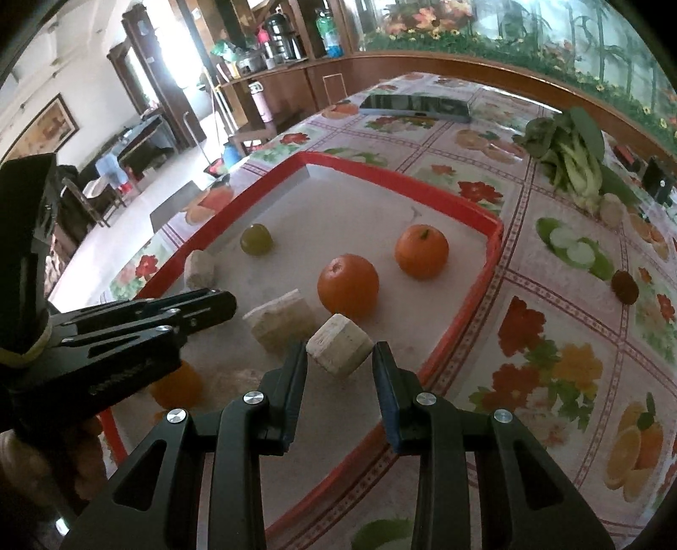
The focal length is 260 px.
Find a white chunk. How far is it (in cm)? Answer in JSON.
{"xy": [339, 346], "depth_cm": 10.8}
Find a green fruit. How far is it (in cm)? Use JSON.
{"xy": [254, 241], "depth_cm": 19.3}
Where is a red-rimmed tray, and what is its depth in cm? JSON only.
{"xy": [323, 180], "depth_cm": 24.0}
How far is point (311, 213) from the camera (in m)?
0.218
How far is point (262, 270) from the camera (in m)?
0.194
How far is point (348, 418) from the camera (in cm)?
12.5
